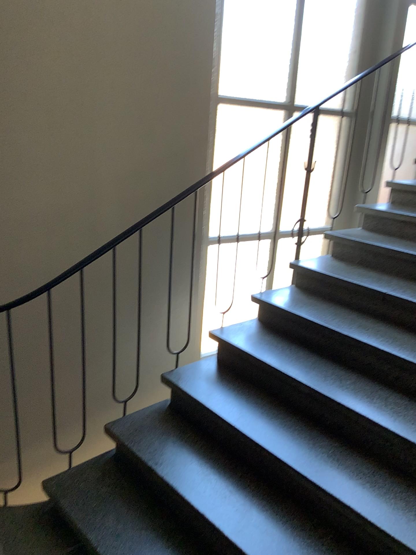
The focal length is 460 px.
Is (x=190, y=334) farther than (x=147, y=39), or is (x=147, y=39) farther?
(x=190, y=334)

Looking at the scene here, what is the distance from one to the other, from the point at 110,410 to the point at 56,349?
1.71 feet

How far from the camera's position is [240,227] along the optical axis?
10.1 feet

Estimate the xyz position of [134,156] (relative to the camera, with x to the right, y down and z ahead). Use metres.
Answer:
(-0.37, -0.58, 2.33)

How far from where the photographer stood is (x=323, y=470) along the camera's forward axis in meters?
1.74

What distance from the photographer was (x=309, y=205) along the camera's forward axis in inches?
136

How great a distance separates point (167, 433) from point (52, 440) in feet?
2.46

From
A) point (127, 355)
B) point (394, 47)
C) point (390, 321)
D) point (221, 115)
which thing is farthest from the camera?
point (394, 47)

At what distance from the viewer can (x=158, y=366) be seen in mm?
2785

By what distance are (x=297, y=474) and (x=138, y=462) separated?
26.8 inches

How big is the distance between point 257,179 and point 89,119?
3.81 ft

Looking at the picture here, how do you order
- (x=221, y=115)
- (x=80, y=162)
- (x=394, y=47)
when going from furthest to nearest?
(x=394, y=47) > (x=221, y=115) > (x=80, y=162)

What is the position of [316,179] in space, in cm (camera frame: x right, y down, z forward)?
(82, -68, 345)

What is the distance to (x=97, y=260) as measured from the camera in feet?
7.81

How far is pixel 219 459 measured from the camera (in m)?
1.98

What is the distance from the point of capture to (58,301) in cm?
231

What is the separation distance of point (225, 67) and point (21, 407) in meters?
2.28

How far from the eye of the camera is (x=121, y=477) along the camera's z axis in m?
2.05

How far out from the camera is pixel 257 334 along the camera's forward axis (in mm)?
2545

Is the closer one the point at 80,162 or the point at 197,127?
the point at 80,162

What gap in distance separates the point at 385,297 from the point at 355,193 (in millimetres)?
1493

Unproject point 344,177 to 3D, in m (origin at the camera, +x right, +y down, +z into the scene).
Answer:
(1.08, -0.73, 3.61)

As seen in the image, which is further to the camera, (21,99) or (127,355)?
(127,355)
